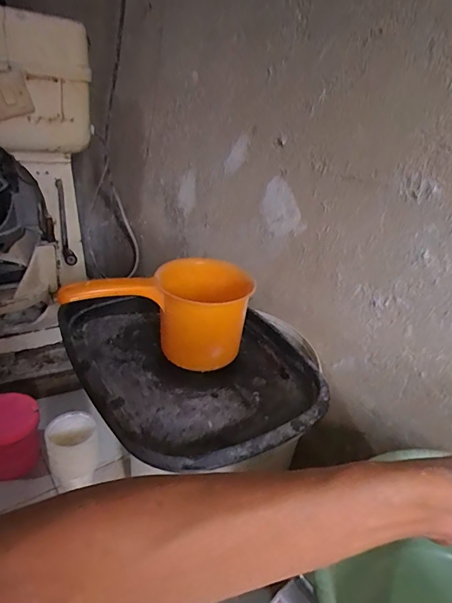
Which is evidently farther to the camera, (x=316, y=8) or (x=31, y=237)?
(x=31, y=237)

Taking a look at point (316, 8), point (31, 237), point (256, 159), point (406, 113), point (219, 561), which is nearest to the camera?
point (219, 561)

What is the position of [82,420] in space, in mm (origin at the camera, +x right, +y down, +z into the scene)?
(-277, 230, 815)

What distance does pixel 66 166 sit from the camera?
39.96 inches

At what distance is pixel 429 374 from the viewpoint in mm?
572

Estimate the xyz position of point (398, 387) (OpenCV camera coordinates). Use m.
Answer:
(0.251, 0.124, 0.614)

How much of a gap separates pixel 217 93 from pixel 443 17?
0.437 meters

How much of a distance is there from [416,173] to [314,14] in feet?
0.919

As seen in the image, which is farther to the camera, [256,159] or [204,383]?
[256,159]

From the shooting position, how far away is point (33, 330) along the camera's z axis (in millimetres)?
1088

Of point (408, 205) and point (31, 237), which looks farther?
point (31, 237)

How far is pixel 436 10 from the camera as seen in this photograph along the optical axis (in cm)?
46.7

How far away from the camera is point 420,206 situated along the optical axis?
1.743 ft

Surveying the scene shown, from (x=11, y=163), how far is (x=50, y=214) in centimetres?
31.8

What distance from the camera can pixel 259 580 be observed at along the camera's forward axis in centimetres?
22.7

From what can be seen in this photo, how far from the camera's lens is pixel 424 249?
21.14 inches

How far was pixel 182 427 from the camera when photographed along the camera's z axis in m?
0.513

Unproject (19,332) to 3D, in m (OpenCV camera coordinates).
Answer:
(-0.522, 0.079, 1.068)

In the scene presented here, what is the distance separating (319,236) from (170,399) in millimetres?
341

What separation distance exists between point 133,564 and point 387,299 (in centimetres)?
49.4

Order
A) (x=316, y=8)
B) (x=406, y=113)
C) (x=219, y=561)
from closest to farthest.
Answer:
(x=219, y=561) < (x=406, y=113) < (x=316, y=8)

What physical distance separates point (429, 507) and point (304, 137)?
1.836ft

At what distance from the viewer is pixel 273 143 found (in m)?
0.702
